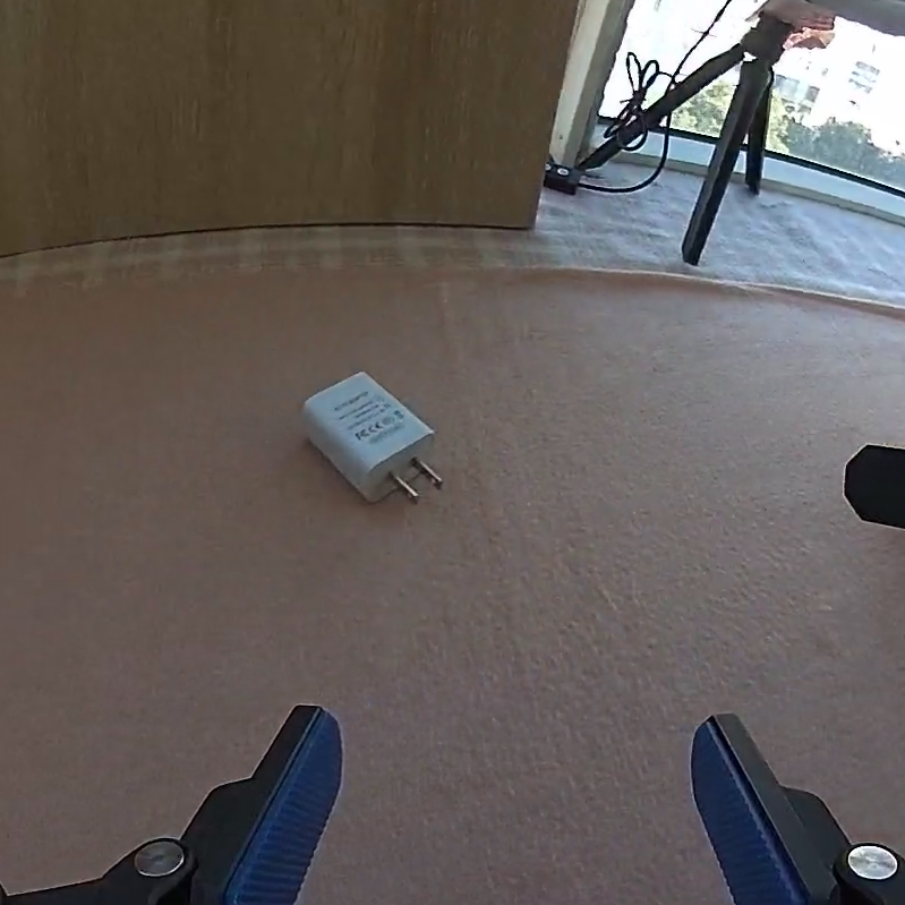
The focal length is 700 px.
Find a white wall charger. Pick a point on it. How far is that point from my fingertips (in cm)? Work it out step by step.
Where the fingertips would meet: pixel (516, 716), depth ≈ 13.1 cm
White wall charger: pixel (368, 436), depth ≈ 27.5 cm
Ahead = object depth − fingertip depth = 27.5 − 13.1 = 14.4 cm
Right of the fingertips ≈ -6.0 cm
Down from the fingertips ≈ -7.5 cm
Straight-line distance = √(ahead² + right² + down²) = √(14.4² + (-6.0)² + (-7.5)²) = 17.3 cm
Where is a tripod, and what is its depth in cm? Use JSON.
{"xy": [740, 138], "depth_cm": 41.4}
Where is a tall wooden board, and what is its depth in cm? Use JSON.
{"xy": [172, 13], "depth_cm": 26.7}
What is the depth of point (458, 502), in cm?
29.4
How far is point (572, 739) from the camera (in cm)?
24.5
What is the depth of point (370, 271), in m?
0.375
